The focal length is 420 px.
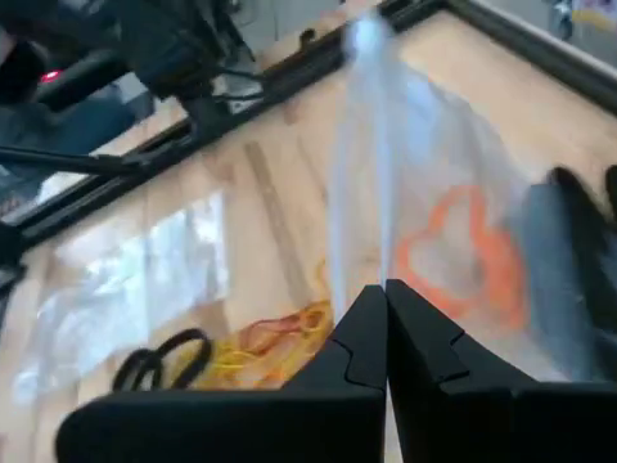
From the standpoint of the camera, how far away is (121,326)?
1.541 feet

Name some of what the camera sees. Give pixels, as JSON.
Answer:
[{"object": "clear bag", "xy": [442, 193]}]

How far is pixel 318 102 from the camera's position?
0.567 meters

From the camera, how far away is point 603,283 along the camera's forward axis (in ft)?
0.859

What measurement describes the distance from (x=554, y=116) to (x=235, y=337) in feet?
1.200

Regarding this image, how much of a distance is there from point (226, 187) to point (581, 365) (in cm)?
42.6

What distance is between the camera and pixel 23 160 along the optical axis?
22.61 inches

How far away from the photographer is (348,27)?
0.621m

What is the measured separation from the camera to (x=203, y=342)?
40.2 centimetres

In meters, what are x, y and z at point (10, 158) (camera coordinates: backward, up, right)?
(-0.568, 0.094, -0.383)

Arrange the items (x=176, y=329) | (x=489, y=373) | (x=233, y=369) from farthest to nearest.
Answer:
(x=176, y=329)
(x=233, y=369)
(x=489, y=373)

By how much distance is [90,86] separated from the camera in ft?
2.863

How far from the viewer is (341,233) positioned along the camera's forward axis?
40.9 cm

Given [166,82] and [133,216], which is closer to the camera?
[166,82]

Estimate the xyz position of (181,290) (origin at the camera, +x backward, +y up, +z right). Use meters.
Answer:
(-0.463, -0.063, -0.136)

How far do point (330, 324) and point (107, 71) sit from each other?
771mm

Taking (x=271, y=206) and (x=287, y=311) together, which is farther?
(x=271, y=206)

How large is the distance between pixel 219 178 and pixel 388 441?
1.284 feet
